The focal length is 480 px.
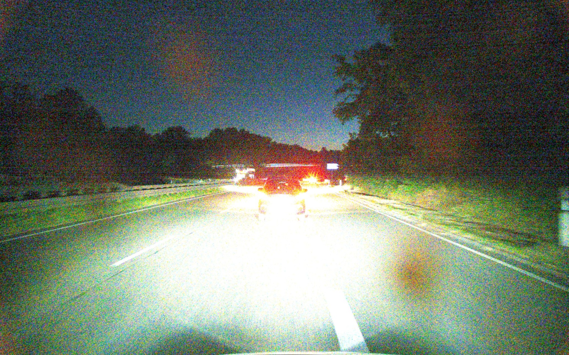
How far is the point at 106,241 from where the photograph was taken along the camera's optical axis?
11171 millimetres

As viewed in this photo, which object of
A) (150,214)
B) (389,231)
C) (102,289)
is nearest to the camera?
(102,289)

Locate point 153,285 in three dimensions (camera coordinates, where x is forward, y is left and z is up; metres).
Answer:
(6.84, 1.94, -1.51)

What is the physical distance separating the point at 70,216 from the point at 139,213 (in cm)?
385

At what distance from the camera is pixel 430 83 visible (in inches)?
893

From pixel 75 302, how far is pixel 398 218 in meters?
14.2

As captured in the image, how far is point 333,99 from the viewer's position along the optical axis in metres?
49.8

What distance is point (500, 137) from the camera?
1946 cm

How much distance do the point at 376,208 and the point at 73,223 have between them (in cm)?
1446

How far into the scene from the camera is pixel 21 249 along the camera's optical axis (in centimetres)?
1000

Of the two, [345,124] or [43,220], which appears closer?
[43,220]

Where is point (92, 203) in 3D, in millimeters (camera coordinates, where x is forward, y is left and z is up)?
(17643, 7235, -1034)

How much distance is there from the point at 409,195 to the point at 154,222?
17.1 m

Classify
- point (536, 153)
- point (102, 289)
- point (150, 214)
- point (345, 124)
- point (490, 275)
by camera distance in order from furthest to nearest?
point (345, 124)
point (150, 214)
point (536, 153)
point (490, 275)
point (102, 289)

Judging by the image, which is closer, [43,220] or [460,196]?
[43,220]

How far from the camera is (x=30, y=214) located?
47.1 feet

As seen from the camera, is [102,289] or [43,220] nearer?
[102,289]

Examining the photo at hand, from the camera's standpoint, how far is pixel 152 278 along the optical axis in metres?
7.23

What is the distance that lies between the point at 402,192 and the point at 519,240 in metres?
18.4

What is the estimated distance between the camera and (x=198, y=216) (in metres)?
18.7

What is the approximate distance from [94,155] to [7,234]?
6077 centimetres

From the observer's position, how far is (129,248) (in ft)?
33.2

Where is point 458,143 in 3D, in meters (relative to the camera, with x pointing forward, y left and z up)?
(22.08, -7.82, 1.35)
